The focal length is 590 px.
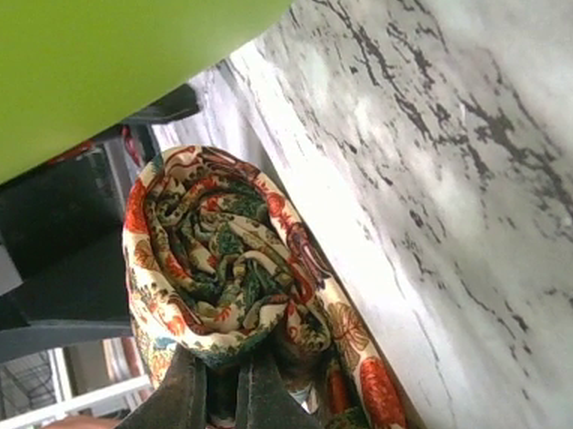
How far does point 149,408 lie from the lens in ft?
0.309

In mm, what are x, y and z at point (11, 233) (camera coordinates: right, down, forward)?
(-101, 7, 211)

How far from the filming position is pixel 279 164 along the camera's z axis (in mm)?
140

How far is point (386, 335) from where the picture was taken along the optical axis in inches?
4.12

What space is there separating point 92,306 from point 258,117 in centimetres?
9.9

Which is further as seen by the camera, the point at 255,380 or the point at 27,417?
the point at 27,417

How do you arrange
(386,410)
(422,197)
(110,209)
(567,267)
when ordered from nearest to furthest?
(567,267) < (422,197) < (386,410) < (110,209)

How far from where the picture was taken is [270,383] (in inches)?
4.24

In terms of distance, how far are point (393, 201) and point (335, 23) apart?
0.091ft

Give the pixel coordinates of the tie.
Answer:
(218, 248)

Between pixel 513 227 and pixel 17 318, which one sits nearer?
pixel 513 227

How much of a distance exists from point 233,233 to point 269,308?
0.073 ft

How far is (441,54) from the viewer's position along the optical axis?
6.7cm

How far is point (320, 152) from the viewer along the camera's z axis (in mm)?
112

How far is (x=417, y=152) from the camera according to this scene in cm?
7.7

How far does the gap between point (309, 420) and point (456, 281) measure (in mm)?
32

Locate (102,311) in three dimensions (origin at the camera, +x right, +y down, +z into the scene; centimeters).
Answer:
(-6.4, 3.4, 20.0)

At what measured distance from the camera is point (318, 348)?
0.121 meters
